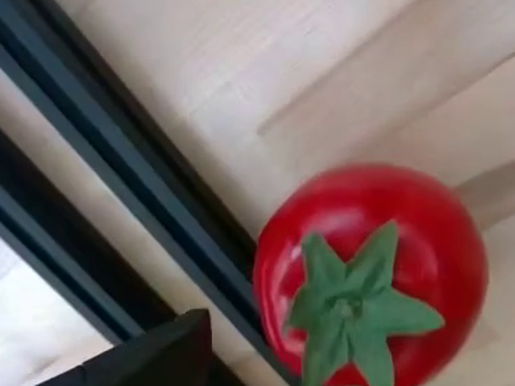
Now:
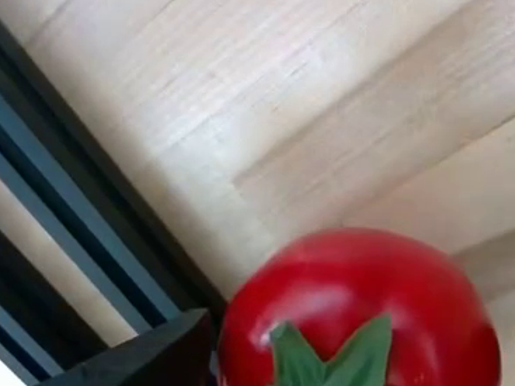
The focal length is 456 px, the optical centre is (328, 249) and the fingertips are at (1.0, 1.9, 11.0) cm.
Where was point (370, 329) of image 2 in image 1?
[380, 238]
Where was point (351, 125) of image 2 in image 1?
[359, 77]
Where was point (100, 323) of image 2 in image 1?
[145, 263]
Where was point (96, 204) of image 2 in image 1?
[142, 154]
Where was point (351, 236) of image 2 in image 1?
[362, 169]
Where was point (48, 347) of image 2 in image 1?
[104, 284]
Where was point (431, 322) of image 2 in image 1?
[430, 233]
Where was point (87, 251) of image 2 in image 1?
[137, 196]
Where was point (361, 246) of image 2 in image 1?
[370, 176]
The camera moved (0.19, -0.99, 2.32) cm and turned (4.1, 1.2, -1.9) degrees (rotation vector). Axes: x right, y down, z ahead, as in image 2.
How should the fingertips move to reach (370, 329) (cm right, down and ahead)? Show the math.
Same point in image 1: (380, 238)
Lens distortion: small
Without the rotation = (380, 238) rotated by (-4.1, -1.2, 1.9) degrees = (370, 272)
Shift in y = 272 - 329 = -57 px
Pixels from centre = 272 - 249 = 23 px
Depth = (focal length × move down - pixels from centre × move ahead) / shift = (456 × (-0.99) - 23 × 2.32) / (-57) = (-451.44 - 53.36) / (-57) = -504.8 / (-57) = 8.9 cm
Right of the camera = (x - centre x) × depth / focal length = (370 - 328) × 8.9 / 456 = 0.8 cm
Down from the camera = (y - centre y) × depth / focal length = (329 - 249) × 8.9 / 456 = 1.6 cm
From the fingertips = (right, down, depth) - fingertips = (0.8, 1.6, 8.9) - (1.0, 1.9, 11.0) = (-0.2, -0.3, -2.1) cm
Between the fingers? maybe
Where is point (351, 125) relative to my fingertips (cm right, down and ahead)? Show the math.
Same point in image 1: (359, 77)
Lens distortion: small
Without the rotation = (359, 77) rotated by (-4.1, -1.2, 1.9) degrees = (354, 114)
Shift in y = 114 - 125 = -11 px
Pixels from centre = 114 - 249 = -135 px
Depth = (focal length × move down - pixels from centre × move ahead) / shift = (456 × (-0.99) - (-135) × 2.32) / (-11) = (-451.44 - (-313.2)) / (-11) = -138.24 / (-11) = 12.6 cm
Right of the camera = (x - centre x) × depth / focal length = (351 - 328) × 12.6 / 456 = 0.6 cm
Down from the camera = (y - centre y) × depth / focal length = (125 - 249) × 12.6 / 456 = -3.4 cm
From the fingertips = (right, down, depth) - fingertips = (0.6, -3.4, 12.6) - (1.0, 1.9, 11.0) = (-0.4, -5.3, 1.6) cm
Between the fingers? no
